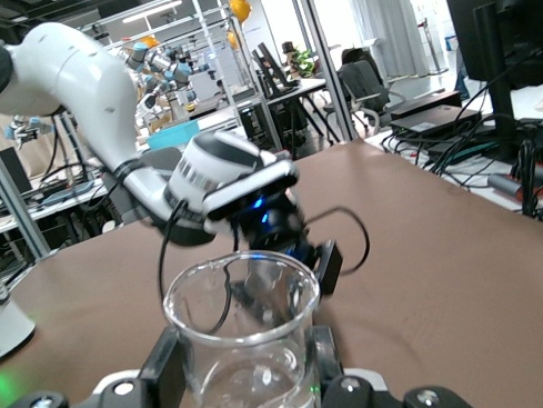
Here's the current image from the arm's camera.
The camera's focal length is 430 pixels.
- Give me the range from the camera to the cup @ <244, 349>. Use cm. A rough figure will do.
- Maybe 13 cm.
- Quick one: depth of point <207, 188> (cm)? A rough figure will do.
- Roughly 53 cm.
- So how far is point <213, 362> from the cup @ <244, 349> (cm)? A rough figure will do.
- My estimate is 1 cm.
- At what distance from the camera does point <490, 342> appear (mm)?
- It's 477 mm away.
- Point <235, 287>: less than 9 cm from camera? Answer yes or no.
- no
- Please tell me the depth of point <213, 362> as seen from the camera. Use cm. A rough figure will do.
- It's roughly 14 cm from the lens.
